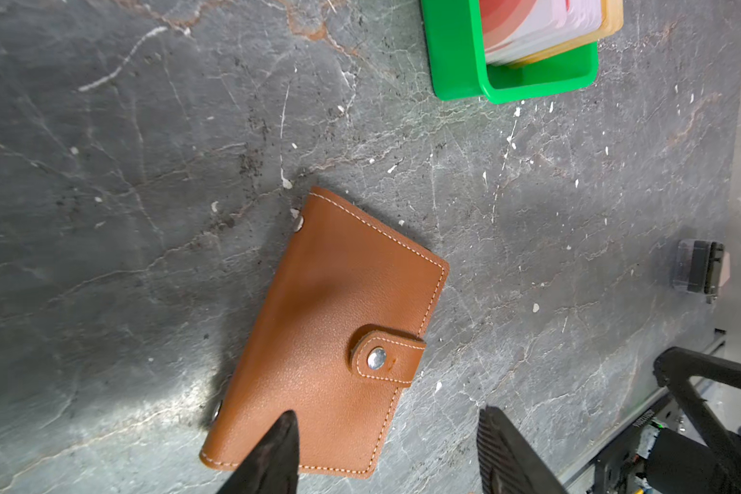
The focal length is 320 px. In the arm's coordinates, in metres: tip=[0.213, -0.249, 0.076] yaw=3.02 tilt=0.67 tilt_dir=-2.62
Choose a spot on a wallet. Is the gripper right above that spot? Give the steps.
Wallet: pixel (331, 323)
Going straight down, the gripper lands at: (326, 369)
Offset right in the image ≈ 0.003 m
Offset up in the image ≈ 0.017 m
Image right, in the arm's axes = (cos(yaw), sin(yaw)) = (cos(3.02), sin(3.02)) = (-0.993, 0.121)
Image up, in the arm's axes = (-sin(yaw), cos(yaw)) = (-0.121, -0.993)
Move = offset right × image right + offset up × image up = 0.003 × (-0.993, 0.121) + 0.017 × (-0.121, -0.993) = (-0.005, -0.017) m
Goal = tip + move = (0.213, -0.249) + (-0.005, -0.017) = (0.208, -0.266) m
Distance to move = √((-0.005)² + (-0.017)²) = 0.018 m
Lined up (within 0.02 m)? 0.018 < 0.02, so yes
